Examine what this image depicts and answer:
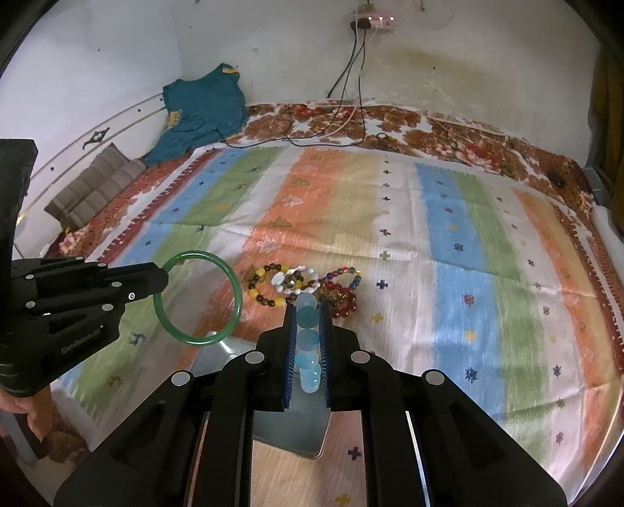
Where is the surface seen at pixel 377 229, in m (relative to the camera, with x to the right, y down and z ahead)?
(0.116, -0.045, 0.409)

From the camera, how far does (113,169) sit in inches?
23.61

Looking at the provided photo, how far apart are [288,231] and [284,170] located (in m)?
0.226

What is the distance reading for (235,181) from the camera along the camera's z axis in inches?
21.76

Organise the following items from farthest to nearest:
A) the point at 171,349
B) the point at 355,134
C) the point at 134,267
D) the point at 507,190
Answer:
the point at 355,134, the point at 507,190, the point at 171,349, the point at 134,267

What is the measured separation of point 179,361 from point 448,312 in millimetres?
364

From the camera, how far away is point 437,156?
63.5 cm

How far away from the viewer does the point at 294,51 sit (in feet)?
2.409

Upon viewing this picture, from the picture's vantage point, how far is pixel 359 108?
0.821m

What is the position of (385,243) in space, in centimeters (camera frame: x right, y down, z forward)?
(12.2, -1.8, 38.4)

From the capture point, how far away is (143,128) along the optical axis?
0.774m

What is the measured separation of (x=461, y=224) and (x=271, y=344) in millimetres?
469

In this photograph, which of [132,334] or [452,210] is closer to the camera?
[132,334]

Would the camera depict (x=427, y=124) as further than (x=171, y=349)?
Yes

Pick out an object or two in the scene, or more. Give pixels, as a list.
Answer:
- pale blue bead bracelet (308,343)

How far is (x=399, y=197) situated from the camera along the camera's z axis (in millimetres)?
479

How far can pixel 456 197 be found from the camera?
0.480 meters

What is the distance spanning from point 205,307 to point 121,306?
21.7 centimetres
